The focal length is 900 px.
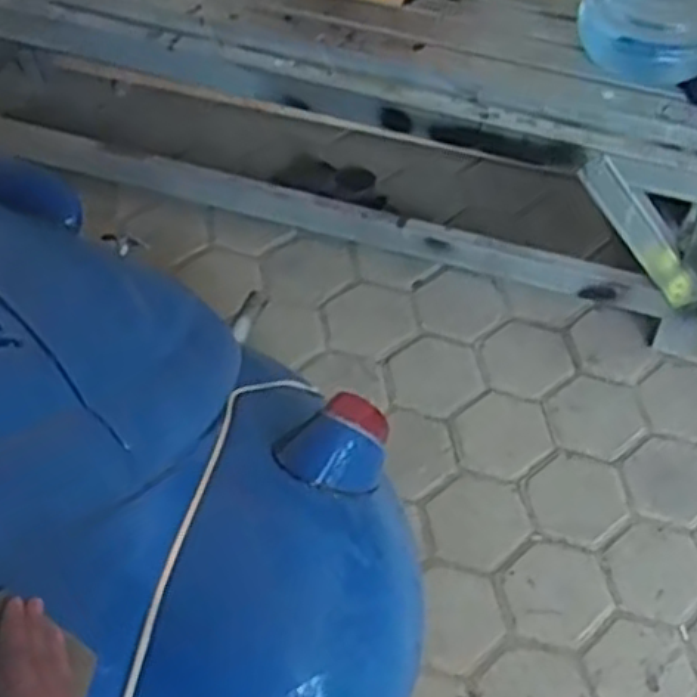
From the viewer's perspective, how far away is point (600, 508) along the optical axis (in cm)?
166.1

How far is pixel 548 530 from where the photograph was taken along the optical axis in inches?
63.45

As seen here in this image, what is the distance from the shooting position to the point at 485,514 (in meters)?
1.631

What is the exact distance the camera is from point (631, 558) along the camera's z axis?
5.143 ft

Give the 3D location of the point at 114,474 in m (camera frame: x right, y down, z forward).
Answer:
(-0.204, 0.114, 0.811)

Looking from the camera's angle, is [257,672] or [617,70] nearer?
[257,672]

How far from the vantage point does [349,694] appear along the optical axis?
0.950m

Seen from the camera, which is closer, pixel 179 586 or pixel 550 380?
pixel 179 586

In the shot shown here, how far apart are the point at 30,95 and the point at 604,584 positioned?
6.012 feet

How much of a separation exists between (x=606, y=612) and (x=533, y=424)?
402mm

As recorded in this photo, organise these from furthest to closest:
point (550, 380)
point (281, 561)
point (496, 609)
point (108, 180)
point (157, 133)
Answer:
point (157, 133) > point (108, 180) > point (550, 380) > point (496, 609) > point (281, 561)

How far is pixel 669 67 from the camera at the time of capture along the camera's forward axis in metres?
1.547

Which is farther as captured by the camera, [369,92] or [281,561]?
[369,92]

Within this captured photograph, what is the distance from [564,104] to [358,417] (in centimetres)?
77.1

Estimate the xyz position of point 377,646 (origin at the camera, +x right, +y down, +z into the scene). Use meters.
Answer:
(0.033, 0.345, 1.013)

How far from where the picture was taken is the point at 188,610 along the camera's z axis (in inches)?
35.68

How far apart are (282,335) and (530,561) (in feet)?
2.287

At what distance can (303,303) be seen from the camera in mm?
1963

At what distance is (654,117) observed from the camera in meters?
1.517

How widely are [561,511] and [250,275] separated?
2.959 ft

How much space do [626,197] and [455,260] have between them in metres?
0.425

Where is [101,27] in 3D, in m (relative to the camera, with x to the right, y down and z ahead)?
(-0.443, -0.574, 1.795)

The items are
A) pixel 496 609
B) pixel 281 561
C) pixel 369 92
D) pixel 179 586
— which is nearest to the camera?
pixel 179 586
